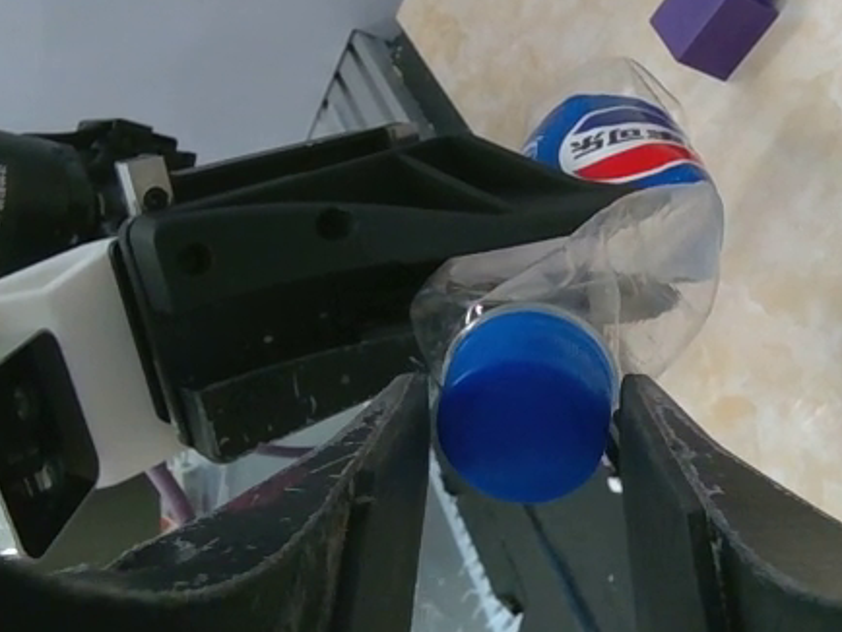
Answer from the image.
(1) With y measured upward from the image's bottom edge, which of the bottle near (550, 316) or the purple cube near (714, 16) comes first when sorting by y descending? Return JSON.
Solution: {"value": "the purple cube"}
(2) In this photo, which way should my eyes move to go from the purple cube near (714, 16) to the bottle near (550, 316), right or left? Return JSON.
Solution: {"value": "left"}
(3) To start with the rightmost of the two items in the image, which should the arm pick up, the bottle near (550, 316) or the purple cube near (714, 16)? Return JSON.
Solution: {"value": "the purple cube"}
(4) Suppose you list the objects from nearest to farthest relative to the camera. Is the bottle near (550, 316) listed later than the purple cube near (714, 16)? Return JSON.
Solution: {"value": "no"}
